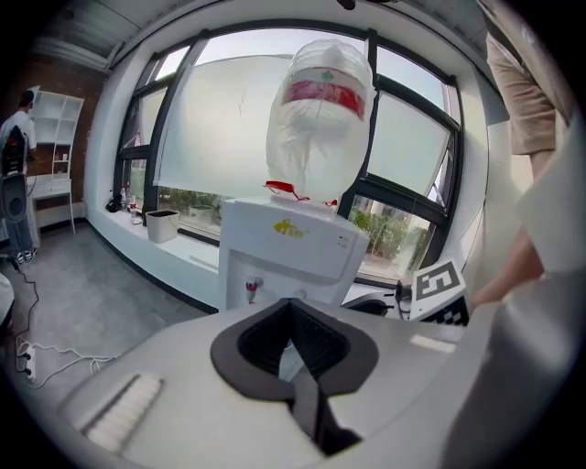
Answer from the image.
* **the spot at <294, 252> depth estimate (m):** 0.259
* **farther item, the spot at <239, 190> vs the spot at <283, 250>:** spot at <239, 190>
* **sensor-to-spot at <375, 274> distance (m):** 1.056
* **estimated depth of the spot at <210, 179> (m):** 0.935
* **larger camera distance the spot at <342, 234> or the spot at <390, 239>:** spot at <390, 239>
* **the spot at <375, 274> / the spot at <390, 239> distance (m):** 0.320
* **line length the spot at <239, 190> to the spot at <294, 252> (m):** 0.856
